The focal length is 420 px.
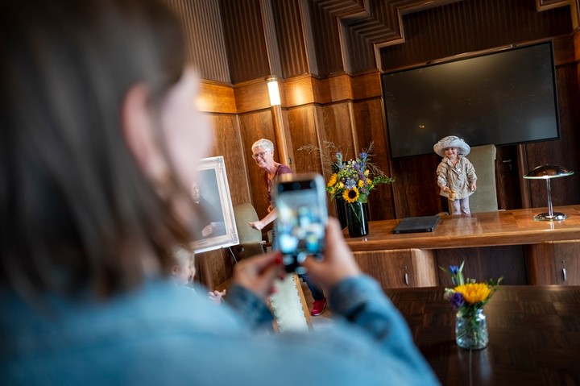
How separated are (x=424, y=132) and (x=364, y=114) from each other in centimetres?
78

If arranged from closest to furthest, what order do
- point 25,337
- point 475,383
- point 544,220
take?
point 25,337 < point 475,383 < point 544,220

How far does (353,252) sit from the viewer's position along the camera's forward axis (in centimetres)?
302

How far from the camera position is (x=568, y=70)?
14.9 feet

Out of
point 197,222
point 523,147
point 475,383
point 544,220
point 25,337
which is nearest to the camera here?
point 25,337

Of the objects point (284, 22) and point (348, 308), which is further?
point (284, 22)

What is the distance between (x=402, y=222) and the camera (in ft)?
10.9

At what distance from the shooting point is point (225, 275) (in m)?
4.57

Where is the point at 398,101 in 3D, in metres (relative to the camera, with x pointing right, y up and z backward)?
(1.24, 1.04, -4.82)

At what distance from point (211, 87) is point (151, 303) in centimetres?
431

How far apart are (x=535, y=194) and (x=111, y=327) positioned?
5.35 meters

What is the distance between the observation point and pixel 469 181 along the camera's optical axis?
406 centimetres

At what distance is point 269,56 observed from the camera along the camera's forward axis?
471 cm

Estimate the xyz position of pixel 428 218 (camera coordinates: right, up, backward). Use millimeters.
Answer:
(1096, -204, -3355)

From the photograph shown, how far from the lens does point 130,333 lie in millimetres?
293

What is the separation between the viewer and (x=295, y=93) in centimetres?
491

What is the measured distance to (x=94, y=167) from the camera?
31 centimetres

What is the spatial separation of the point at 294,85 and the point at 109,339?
481cm

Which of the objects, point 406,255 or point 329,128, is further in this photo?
point 329,128

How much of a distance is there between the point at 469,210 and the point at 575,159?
1543 mm

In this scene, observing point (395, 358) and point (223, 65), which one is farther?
point (223, 65)

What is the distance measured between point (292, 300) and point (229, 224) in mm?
1384

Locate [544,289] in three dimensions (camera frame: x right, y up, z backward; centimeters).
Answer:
(108, -41, -180)
